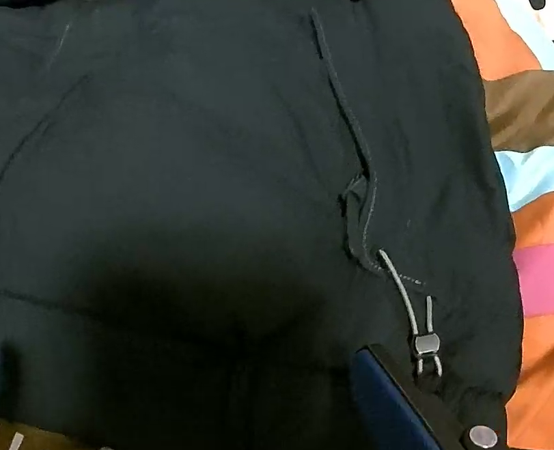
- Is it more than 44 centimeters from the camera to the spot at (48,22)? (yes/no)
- No.
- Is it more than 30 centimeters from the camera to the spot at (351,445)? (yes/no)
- No.
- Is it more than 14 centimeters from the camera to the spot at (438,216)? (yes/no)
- Yes.
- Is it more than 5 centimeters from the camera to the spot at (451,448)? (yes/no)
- Yes.
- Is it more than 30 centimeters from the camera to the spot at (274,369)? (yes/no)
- No.
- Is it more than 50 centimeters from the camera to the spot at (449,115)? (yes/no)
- No.
